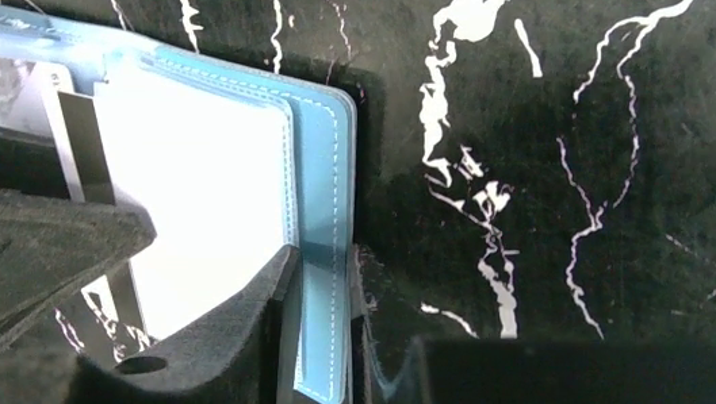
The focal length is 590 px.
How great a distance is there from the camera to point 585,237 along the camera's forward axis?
0.12m

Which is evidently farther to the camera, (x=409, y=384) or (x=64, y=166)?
(x=64, y=166)

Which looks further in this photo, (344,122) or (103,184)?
(103,184)

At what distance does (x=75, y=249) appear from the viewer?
0.499ft

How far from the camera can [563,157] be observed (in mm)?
115

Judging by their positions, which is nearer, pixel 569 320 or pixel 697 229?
pixel 697 229

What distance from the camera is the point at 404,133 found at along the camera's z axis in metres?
0.13

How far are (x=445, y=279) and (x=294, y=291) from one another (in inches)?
1.57

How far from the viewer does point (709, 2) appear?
9.1cm

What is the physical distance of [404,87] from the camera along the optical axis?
0.411 feet

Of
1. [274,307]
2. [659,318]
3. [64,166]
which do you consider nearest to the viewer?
[274,307]

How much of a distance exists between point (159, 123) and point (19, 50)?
60 mm

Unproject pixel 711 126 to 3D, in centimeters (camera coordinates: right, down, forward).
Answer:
(6.0, -1.3, 10.0)

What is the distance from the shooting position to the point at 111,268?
0.16 metres

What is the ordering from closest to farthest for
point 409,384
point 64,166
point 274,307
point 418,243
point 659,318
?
1. point 409,384
2. point 274,307
3. point 659,318
4. point 418,243
5. point 64,166

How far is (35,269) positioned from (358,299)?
0.09 m

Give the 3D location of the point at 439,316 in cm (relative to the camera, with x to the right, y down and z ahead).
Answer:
(2.1, 3.0, 15.3)

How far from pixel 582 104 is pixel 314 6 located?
5.9 cm

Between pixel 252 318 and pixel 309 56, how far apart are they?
6.6 centimetres

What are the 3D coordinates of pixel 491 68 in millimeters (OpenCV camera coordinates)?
(26, -26, 114)

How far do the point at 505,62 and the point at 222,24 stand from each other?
0.07 metres

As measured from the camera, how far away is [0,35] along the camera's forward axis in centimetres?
17.0

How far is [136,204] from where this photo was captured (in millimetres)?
163
